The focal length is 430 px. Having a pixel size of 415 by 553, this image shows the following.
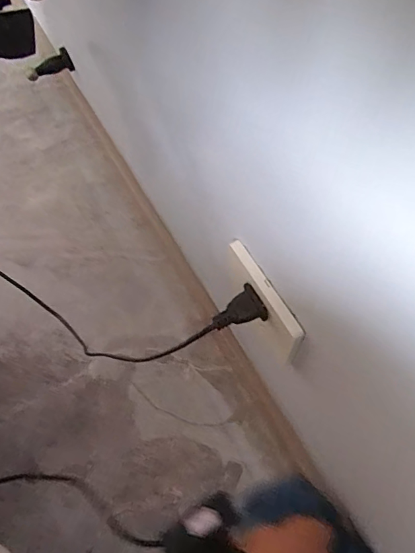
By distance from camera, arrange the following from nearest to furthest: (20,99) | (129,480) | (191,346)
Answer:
(129,480) → (191,346) → (20,99)

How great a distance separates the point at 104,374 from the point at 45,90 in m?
0.605

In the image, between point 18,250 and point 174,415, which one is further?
point 18,250

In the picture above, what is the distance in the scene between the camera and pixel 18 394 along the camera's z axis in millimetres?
662

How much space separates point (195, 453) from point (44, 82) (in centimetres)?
77.0

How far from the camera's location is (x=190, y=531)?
37.9 centimetres

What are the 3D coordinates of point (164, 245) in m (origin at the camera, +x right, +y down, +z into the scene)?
(-0.073, -0.053, 0.740)

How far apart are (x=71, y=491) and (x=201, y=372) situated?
0.238m

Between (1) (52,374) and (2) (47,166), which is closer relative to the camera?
(1) (52,374)

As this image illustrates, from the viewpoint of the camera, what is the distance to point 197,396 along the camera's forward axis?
2.112ft

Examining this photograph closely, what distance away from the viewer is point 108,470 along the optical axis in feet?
1.975

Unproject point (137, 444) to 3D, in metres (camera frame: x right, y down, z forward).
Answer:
(-0.100, 0.238, 0.617)

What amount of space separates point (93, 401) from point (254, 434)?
0.240 meters

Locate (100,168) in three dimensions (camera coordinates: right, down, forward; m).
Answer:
(-0.200, -0.202, 0.810)

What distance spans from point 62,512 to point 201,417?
22.2 cm

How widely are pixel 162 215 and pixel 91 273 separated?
184 millimetres

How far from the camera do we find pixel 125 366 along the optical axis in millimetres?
655

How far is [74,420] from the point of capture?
0.634 meters

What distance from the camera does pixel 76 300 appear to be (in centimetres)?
70.5

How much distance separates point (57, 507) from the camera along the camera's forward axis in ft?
1.922

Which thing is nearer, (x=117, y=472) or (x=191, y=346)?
(x=117, y=472)

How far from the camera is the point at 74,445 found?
24.28 inches

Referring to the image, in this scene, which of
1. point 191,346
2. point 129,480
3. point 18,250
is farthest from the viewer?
point 18,250
